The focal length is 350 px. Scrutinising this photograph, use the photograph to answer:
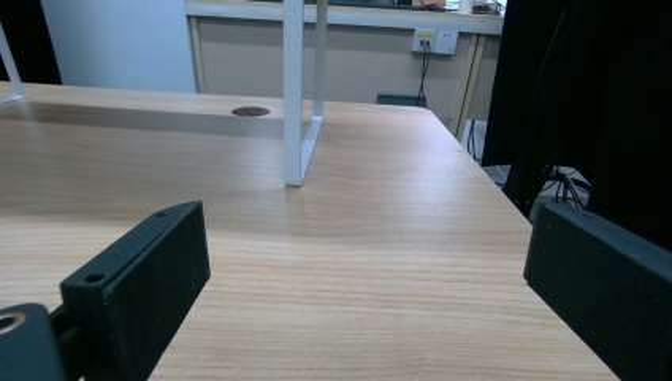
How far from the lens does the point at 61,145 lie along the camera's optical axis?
386mm

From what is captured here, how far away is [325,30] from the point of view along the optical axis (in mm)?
458

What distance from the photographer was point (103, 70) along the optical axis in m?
1.500

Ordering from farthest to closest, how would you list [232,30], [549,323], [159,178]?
[232,30] > [159,178] > [549,323]

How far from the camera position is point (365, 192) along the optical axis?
0.319 metres

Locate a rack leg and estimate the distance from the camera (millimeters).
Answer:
(295,96), 276 millimeters

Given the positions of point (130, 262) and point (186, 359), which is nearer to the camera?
point (130, 262)

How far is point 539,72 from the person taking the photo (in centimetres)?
118.1

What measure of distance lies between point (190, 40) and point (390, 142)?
52.11 inches

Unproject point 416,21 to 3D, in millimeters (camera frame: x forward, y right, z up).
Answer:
(1359, 319, 668)

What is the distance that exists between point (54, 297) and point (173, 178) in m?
0.157

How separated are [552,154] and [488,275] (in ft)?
4.066

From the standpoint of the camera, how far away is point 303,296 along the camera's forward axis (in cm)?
19.6

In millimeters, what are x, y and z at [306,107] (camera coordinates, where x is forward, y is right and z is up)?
(602, -50, 145)

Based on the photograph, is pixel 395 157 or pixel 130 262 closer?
pixel 130 262

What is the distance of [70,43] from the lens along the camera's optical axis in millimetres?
1458

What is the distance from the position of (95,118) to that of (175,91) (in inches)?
45.39

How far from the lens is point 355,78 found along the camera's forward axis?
1519 millimetres
